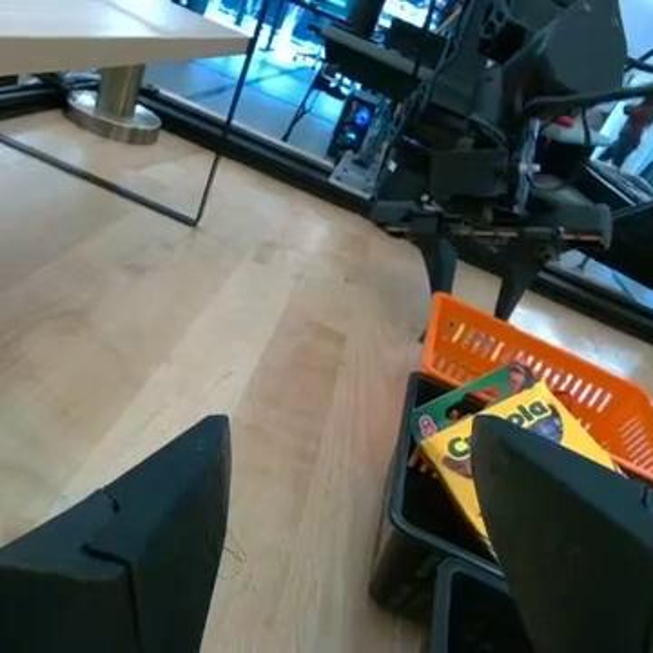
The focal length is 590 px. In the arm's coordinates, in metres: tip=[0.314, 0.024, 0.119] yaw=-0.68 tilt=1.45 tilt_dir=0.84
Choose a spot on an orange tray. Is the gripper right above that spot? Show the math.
Orange tray: at (474, 343)
Where the gripper would land: below the image
Offset right in the image ≈ 0.142 m
Offset up in the image ≈ 0.250 m
Image right, in the arm's axes = (cos(yaw), sin(yaw)) = (cos(-0.68), sin(-0.68)) = (0.778, -0.629)
Image up, in the arm's axes = (-sin(yaw), cos(yaw)) = (0.629, 0.778)
Move = offset right × image right + offset up × image up = 0.142 × (0.778, -0.629) + 0.250 × (0.629, 0.778) = (0.268, 0.105) m
New position = tip + move = (0.314, 0.024) + (0.268, 0.105) = (0.582, 0.129) m
Distance to move = √(0.268² + 0.105²) = 0.288 m
Lined up (within 0.02 m)? 0.288 ≥ 0.02, so no
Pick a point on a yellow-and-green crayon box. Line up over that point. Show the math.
Yellow-and-green crayon box: at (530, 409)
Where the gripper would land: below the image
Offset right in the image ≈ 0.122 m
Offset up in the image ≈ 0.134 m
Image right, in the arm's axes = (cos(yaw), sin(yaw)) = (cos(-0.68), sin(-0.68)) = (0.778, -0.629)
Image up, in the arm's axes = (-sin(yaw), cos(yaw)) = (0.629, 0.778)
Move = offset right × image right + offset up × image up = 0.122 × (0.778, -0.629) + 0.134 × (0.629, 0.778) = (0.179, 0.028) m
New position = tip + move = (0.314, 0.024) + (0.179, 0.028) = (0.493, 0.052) m
Distance to move = √(0.179² + 0.028²) = 0.181 m
Lined up before the move (within 0.02 m)? 0.181 ≥ 0.02, so no
